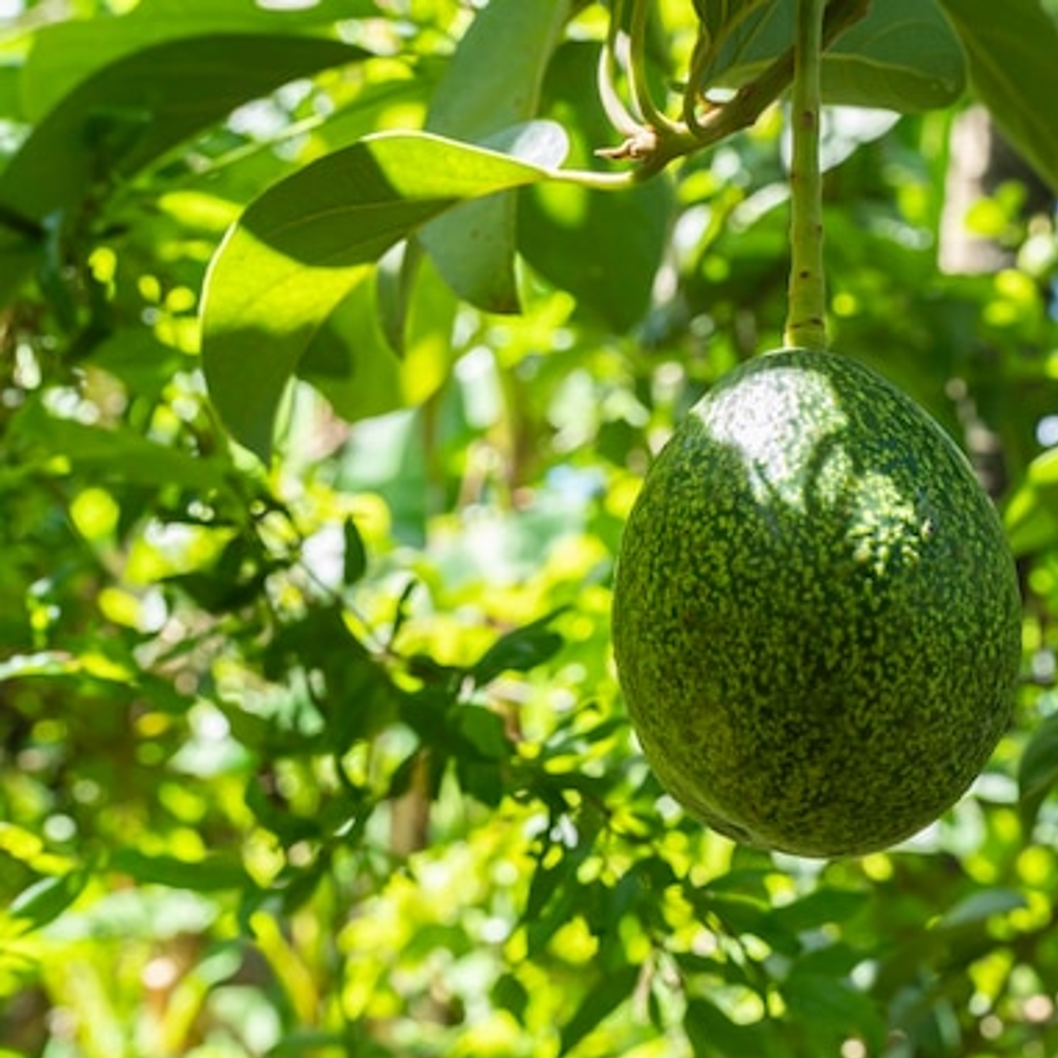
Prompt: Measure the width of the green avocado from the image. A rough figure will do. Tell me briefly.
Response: 87 millimetres wide.

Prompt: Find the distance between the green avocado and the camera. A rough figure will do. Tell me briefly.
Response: Close to 661 millimetres.

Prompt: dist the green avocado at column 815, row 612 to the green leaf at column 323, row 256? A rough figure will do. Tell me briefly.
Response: Looks like 174 millimetres.

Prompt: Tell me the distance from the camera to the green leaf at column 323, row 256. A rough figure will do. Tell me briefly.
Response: Estimated at 751 millimetres.

